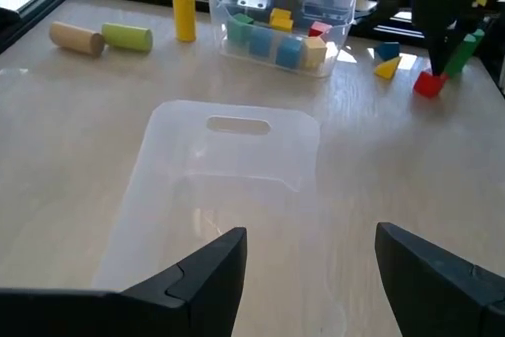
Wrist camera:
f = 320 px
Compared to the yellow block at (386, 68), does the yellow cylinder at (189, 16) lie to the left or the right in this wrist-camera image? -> left
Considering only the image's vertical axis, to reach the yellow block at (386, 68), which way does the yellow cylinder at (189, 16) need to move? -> down
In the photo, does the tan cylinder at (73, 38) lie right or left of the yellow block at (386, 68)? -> left
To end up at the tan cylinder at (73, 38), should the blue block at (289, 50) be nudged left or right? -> left
